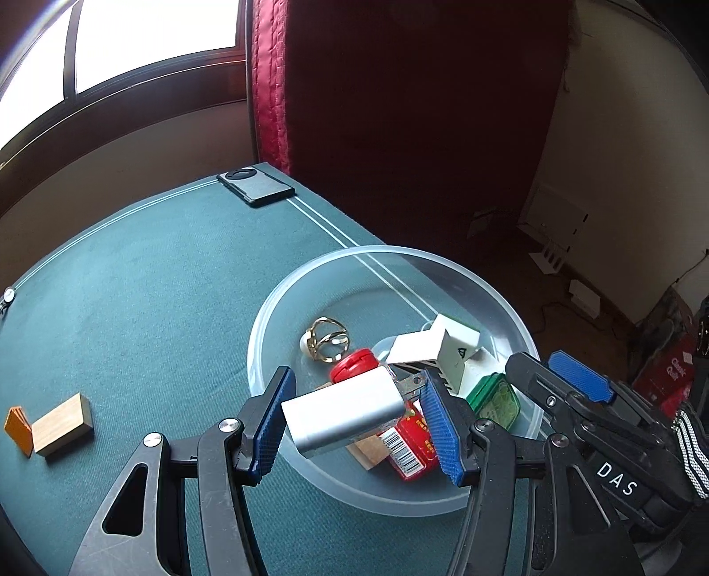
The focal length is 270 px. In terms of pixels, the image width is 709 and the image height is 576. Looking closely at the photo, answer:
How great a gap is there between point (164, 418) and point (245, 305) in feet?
0.408

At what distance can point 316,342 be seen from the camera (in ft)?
0.631

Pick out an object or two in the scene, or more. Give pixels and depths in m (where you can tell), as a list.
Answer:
- clear bowl [284, 310]
- silver charger [344, 410]: 0.090 m
- table [133, 288]: 0.226 m

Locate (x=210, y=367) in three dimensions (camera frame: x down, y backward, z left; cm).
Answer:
(5.2, -18.7, 11.3)

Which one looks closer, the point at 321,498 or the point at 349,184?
the point at 321,498

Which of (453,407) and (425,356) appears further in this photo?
(425,356)

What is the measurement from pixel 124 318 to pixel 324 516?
25.0cm

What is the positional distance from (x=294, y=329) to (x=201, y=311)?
9.2cm

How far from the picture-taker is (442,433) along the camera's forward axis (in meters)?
0.083

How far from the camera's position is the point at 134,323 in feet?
0.652

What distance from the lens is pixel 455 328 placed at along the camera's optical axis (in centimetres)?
20.3

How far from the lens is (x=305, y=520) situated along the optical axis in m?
0.126

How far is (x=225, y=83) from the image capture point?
425 mm

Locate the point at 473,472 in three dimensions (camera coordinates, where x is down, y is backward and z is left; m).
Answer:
(0.049, -0.061, -0.034)

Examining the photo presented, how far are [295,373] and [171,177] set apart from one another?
58.7 centimetres

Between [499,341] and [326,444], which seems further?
[499,341]

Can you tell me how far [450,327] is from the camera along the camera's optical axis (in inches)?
8.04

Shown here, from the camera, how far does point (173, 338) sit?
0.649 ft
